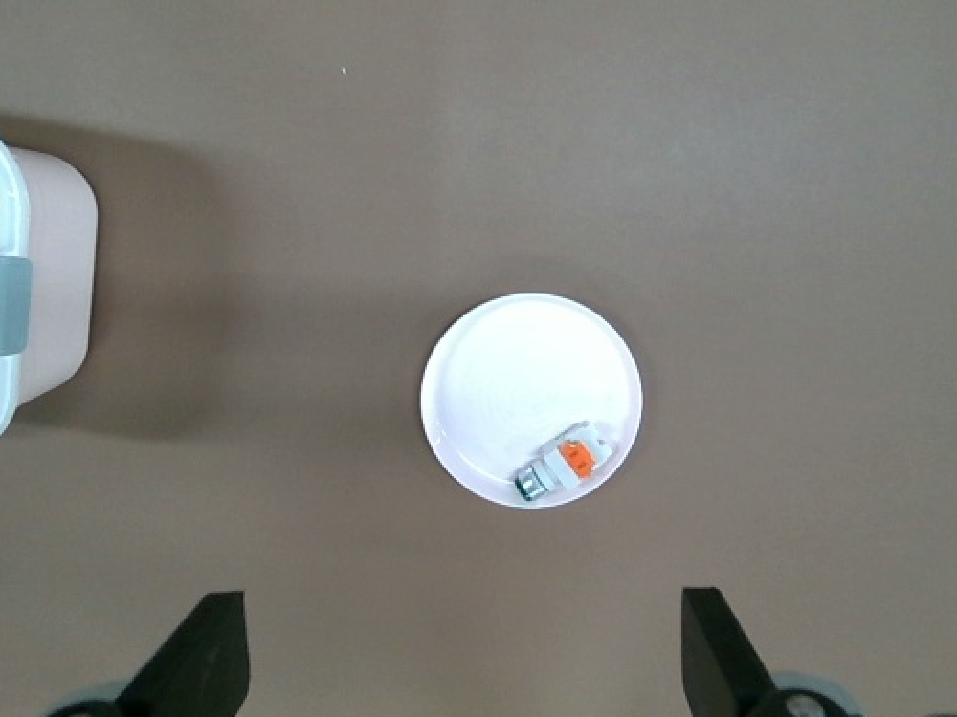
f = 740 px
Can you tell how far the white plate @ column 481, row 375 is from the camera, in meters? 0.625 meters.
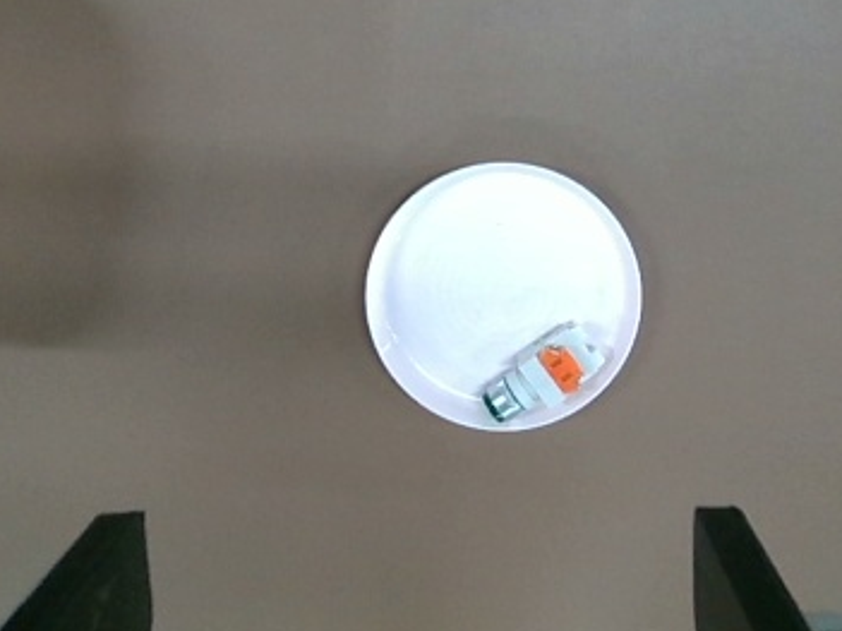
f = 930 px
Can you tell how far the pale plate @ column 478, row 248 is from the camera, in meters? 0.627 meters.
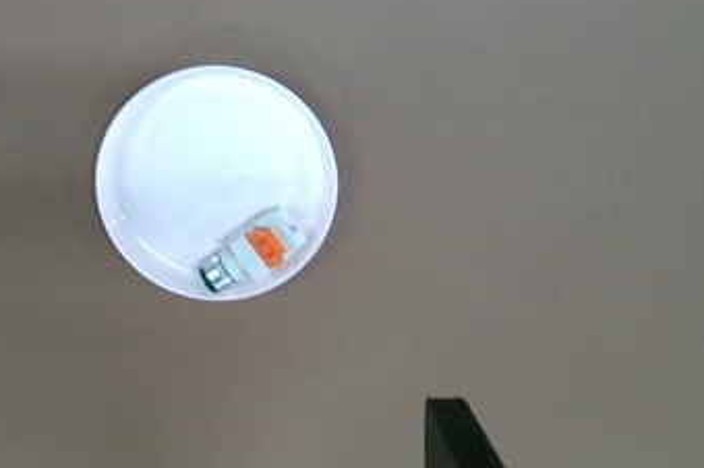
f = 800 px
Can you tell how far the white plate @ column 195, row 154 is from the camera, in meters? 0.618 meters.
